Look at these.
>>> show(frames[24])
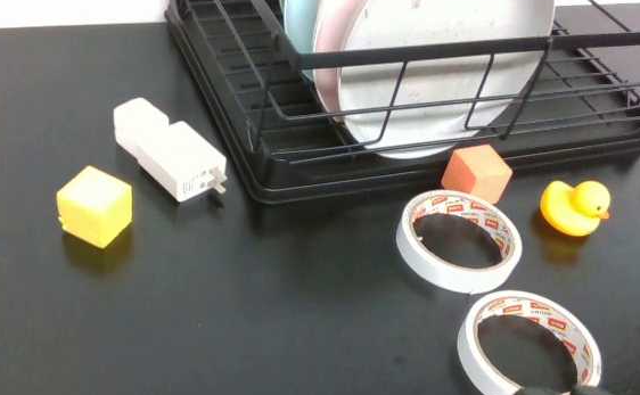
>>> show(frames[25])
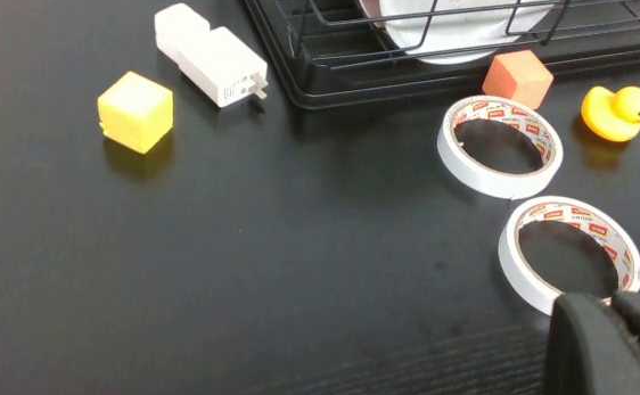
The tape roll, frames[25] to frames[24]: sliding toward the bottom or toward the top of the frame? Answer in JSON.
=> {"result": "toward the bottom"}
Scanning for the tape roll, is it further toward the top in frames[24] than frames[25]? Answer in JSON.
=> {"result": "no"}
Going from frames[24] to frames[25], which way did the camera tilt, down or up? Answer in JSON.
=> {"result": "down"}
